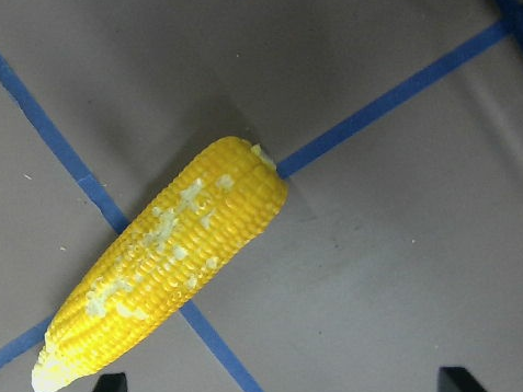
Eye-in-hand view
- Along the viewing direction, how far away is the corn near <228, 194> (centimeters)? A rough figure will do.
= 24
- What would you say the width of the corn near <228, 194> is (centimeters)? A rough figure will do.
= 5
